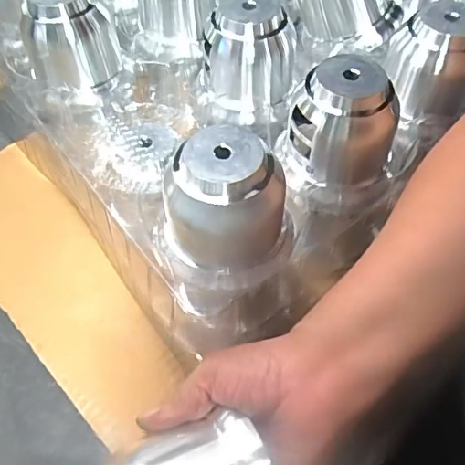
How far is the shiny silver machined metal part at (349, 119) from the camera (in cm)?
35.8
